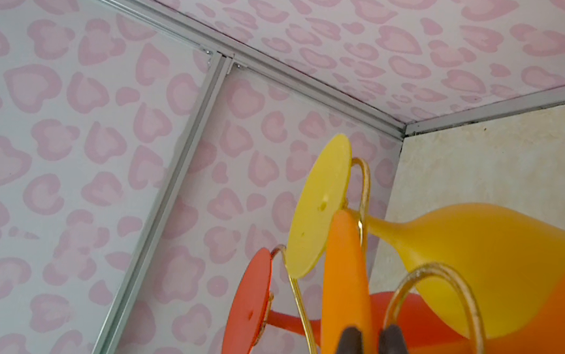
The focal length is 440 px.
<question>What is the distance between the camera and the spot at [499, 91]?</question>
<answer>It's roughly 0.617 meters from the lens.</answer>
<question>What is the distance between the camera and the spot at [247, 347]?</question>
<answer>It's roughly 0.278 meters from the lens.</answer>
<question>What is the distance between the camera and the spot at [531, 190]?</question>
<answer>It's roughly 0.520 meters from the lens.</answer>
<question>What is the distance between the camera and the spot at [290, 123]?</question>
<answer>It's roughly 0.892 meters from the lens.</answer>
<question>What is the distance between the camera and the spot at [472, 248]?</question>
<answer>It's roughly 0.244 meters from the lens.</answer>
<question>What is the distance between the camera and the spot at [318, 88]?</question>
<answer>It's roughly 0.878 meters from the lens.</answer>
